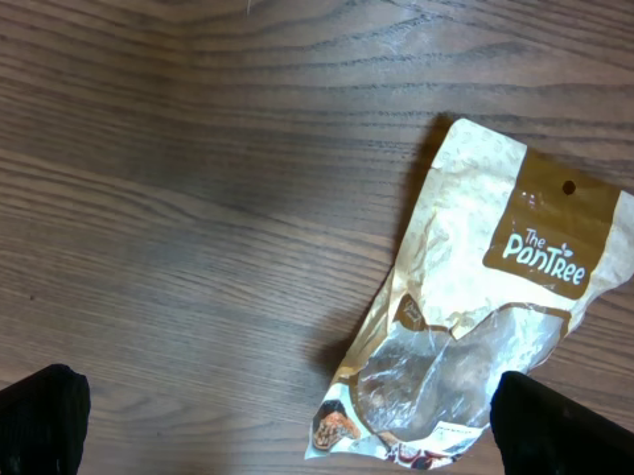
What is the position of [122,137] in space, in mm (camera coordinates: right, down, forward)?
(-109, -56, 232)

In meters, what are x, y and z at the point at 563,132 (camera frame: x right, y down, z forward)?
(0.134, -0.057, 0.243)

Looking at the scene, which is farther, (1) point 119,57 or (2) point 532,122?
(2) point 532,122

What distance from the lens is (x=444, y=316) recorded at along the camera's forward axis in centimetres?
24.9

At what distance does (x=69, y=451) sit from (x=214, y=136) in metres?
0.178

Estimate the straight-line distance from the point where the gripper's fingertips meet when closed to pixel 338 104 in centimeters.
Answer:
17.3

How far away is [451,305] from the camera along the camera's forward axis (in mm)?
246

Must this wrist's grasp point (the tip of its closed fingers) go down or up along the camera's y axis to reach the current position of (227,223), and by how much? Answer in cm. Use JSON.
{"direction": "up", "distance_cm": 4.2}

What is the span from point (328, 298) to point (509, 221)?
0.115 m

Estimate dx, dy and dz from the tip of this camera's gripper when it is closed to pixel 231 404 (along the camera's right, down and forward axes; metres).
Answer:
(-0.055, 0.090, 0.218)

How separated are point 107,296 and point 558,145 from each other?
0.938 ft

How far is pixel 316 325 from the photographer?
0.287 m

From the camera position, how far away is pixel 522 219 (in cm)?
23.0

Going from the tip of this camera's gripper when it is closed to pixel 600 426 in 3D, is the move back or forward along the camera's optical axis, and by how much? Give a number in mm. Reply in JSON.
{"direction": "back", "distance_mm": 24}

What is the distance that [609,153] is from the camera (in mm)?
249

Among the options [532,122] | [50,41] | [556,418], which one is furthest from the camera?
[532,122]

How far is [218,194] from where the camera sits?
0.247 meters

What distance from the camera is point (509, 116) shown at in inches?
9.38

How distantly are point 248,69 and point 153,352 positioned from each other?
0.652 feet

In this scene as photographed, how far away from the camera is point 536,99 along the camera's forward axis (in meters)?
0.235

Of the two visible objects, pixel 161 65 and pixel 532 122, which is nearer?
pixel 161 65

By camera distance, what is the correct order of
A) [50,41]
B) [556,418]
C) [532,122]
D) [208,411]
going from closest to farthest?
[556,418] < [50,41] < [532,122] < [208,411]

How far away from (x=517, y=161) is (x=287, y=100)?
12.3cm

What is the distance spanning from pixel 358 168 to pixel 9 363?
0.921 ft

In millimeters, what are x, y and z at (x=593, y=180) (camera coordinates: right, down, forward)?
(152, -32, 247)

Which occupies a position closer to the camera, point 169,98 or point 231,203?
point 169,98

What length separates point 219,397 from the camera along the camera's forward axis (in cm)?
31.0
